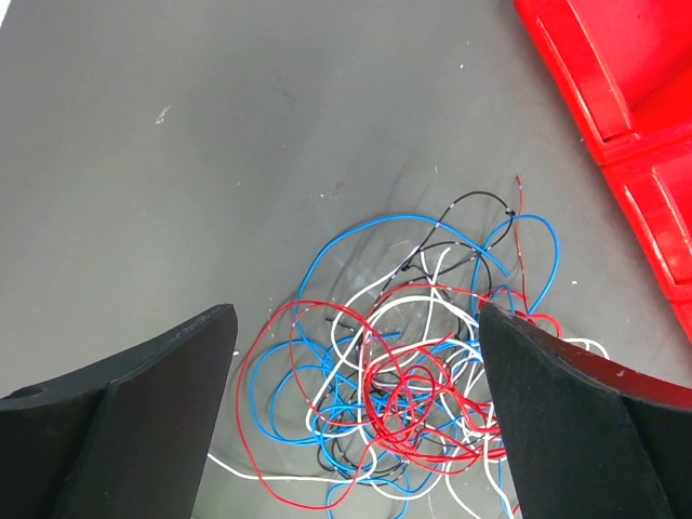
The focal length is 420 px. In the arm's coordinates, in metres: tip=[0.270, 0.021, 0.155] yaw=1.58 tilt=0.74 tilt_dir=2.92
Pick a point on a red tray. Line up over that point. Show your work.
Red tray: pixel (616, 54)
Where the gripper would land: (314, 256)
Error right in the picture ≈ 0.211 m
Error up in the picture ≈ 0.137 m
Picture right, in the arm's axes = (cos(yaw), sin(yaw)) = (cos(1.58), sin(1.58)) = (-0.009, 1.000)
Picture up, in the arm's axes = (-sin(yaw), cos(yaw)) = (-1.000, -0.009)
Move = error right × picture right + error up × picture up = 0.211 × (-0.009, 1.000) + 0.137 × (-1.000, -0.009) = (-0.139, 0.210) m
Target = tip + move = (0.270, 0.021) + (-0.139, 0.210) = (0.131, 0.231) m
Distance to move = √((-0.139)² + 0.210²) = 0.252 m
Already lined up (within 0.02 m)? 0.252 ≥ 0.02, so no
